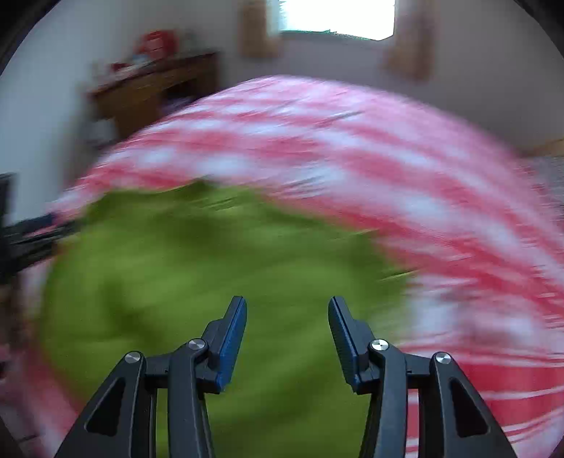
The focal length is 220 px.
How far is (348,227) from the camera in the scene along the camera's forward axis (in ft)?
0.768

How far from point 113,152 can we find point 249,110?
40.6 centimetres

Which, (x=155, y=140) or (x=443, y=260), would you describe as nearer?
(x=443, y=260)

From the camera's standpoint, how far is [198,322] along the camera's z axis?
0.531 feet

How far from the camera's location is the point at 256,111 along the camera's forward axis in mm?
547

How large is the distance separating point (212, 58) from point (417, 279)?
2.278m

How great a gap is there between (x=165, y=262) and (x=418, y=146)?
538 millimetres

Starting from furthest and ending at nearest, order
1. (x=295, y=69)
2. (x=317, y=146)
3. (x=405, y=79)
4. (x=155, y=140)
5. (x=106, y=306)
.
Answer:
1. (x=295, y=69)
2. (x=405, y=79)
3. (x=155, y=140)
4. (x=317, y=146)
5. (x=106, y=306)

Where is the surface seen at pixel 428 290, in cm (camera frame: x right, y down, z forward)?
(15.0, 6.1, 18.7)

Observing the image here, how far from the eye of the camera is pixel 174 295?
0.179 meters

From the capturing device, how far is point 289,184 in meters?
0.301

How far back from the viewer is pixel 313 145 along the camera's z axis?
38.5 cm

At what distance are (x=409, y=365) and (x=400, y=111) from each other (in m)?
0.844

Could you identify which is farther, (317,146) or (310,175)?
(317,146)

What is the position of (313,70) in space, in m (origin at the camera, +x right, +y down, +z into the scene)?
(0.255, -1.361, 1.535)

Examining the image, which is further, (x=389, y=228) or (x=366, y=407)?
(x=389, y=228)

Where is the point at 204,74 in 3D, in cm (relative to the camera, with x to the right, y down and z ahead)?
(-71.0, -142.8, 158.6)

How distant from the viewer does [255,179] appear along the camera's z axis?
31.4 cm

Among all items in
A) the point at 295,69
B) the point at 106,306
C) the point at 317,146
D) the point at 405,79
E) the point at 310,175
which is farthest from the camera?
the point at 295,69

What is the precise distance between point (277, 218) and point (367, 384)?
0.204m

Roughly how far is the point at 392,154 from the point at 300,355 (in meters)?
0.393

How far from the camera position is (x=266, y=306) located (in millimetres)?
174

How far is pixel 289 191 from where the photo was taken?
291 mm
